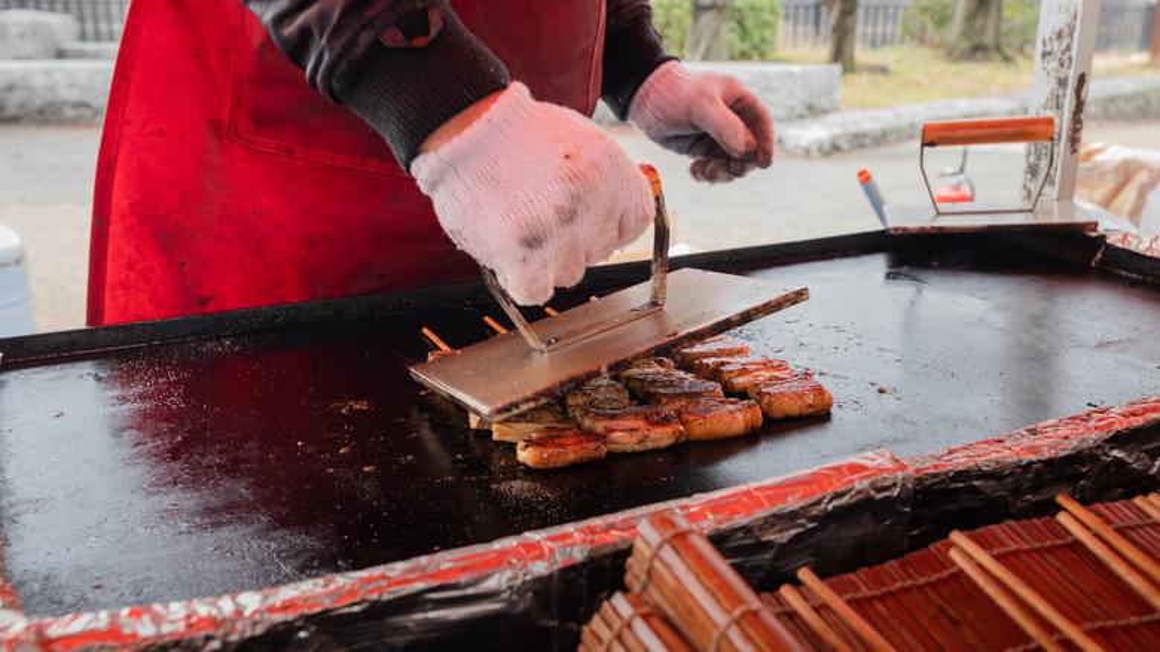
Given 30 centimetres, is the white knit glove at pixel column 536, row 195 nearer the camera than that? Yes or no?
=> No
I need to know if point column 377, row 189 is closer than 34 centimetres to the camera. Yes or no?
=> No
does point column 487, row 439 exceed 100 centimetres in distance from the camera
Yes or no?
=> No
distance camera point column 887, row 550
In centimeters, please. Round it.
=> 55 centimetres
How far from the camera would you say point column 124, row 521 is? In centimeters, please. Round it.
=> 56 centimetres
